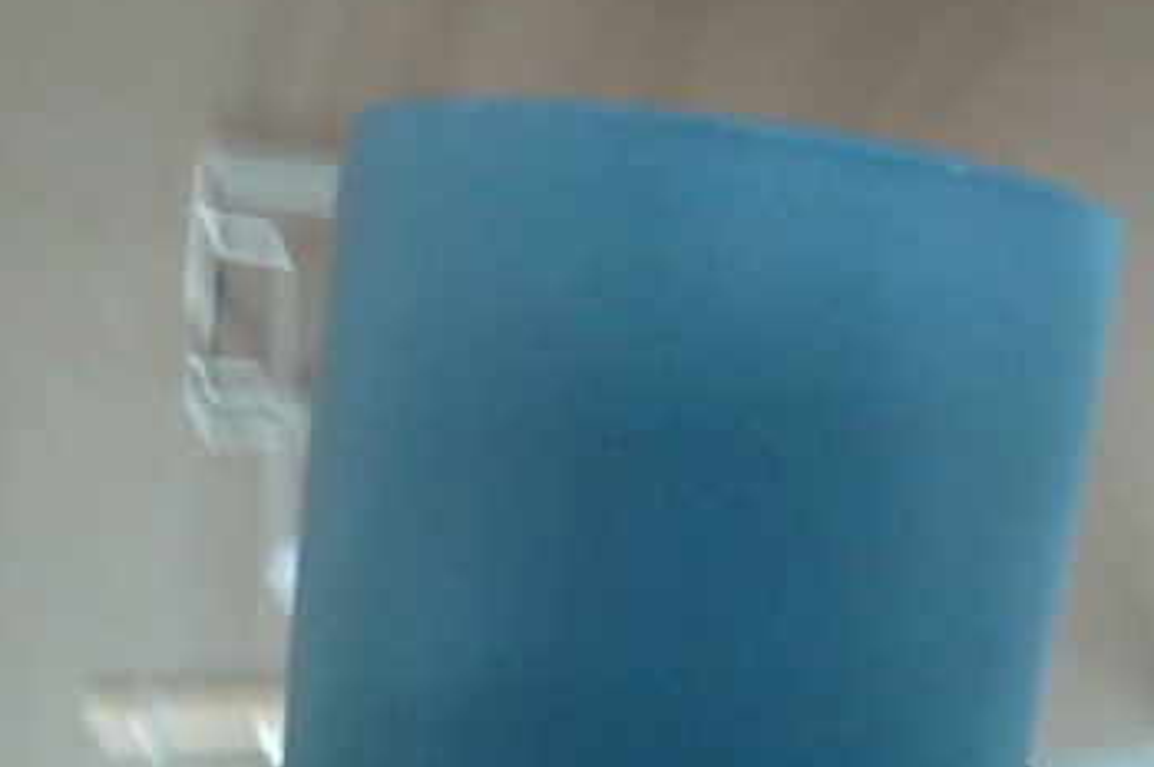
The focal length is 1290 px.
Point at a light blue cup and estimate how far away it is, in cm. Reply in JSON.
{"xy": [686, 573], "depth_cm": 9.4}
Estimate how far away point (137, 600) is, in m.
0.581
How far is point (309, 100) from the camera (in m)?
0.412
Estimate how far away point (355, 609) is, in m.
0.103
